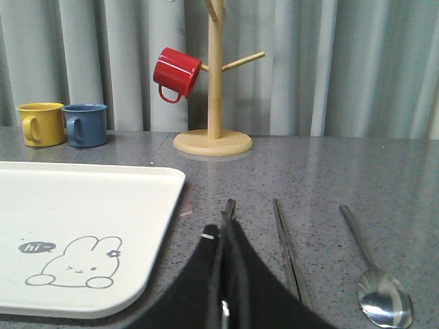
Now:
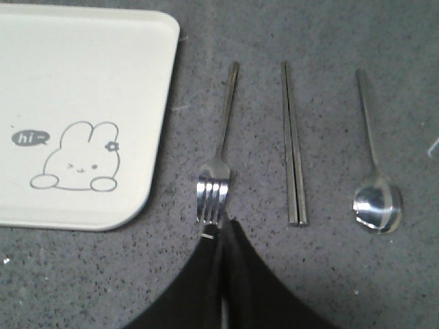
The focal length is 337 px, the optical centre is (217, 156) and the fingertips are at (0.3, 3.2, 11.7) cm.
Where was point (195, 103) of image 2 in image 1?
[196, 225]
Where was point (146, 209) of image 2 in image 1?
[140, 304]
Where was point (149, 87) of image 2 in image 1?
[155, 214]
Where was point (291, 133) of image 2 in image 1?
[287, 244]
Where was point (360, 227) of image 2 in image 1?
[371, 323]
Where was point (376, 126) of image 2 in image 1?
[367, 243]
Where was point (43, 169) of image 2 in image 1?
[42, 270]
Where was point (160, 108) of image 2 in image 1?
[163, 226]
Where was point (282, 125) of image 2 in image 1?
[277, 240]
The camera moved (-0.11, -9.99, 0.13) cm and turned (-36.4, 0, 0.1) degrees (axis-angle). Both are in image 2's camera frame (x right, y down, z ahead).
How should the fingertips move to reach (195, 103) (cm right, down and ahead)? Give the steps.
In image 1: (196, 225)
Lens distortion: small
With the camera's turn undone = (196, 225) rotated by (36.4, 0, -0.1) degrees = (194, 0)
Parallax in y = 0 - 103 = -103 px
Pixels from centre = 0 - 156 = -156 px
Depth = (focal length * move down - pixels from centre * move ahead) / parallax = (337 * (-9.99) - (-156) * 0.13) / (-103) = (-3366.63 - (-20.28)) / (-103) = -3346.35 / (-103) = 32.5 cm
Right of the camera = (x - centre x) * depth / focal length = (195 - 217) * 32.5 / 337 = -2.1 cm
Down from the camera = (y - centre y) * depth / focal length = (103 - 156) * 32.5 / 337 = -5.1 cm
From the fingertips = (right, down, depth) - fingertips = (-2.1, -5.1, 32.5) - (0.3, 3.2, 11.7) = (-2.4, -8.3, 20.8) cm
Between the fingers? no
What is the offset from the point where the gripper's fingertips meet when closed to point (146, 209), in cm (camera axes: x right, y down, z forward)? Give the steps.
In image 1: (140, 304)
Lens distortion: small
With the camera's turn undone = (140, 304) rotated by (36.4, 0, -0.1) degrees = (145, 80)
Parallax in y = 80 - 209 = -129 px
Pixels from centre = 80 - 156 = -76 px
Depth = (focal length * move down - pixels from centre * move ahead) / parallax = (337 * (-9.99) - (-76) * 0.13) / (-129) = (-3366.63 - (-9.88)) / (-129) = -3356.75 / (-129) = 26.0 cm
Right of the camera = (x - centre x) * depth / focal length = (146 - 217) * 26.0 / 337 = -5.5 cm
Down from the camera = (y - centre y) * depth / focal length = (209 - 156) * 26.0 / 337 = 4.1 cm
From the fingertips = (right, down, depth) - fingertips = (-5.5, 4.1, 26.0) - (0.3, 3.2, 11.7) = (-5.8, 0.9, 14.3) cm
Between the fingers? no
